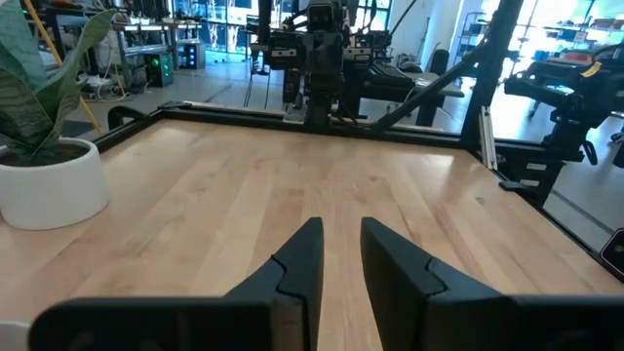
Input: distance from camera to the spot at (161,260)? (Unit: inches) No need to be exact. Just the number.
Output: 12
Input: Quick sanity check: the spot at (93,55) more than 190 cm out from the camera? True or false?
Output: True
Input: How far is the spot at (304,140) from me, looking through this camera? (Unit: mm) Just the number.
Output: 693
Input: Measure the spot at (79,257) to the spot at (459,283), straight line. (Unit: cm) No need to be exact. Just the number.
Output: 36
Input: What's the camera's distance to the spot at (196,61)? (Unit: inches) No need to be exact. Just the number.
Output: 210
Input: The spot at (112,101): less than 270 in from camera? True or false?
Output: True
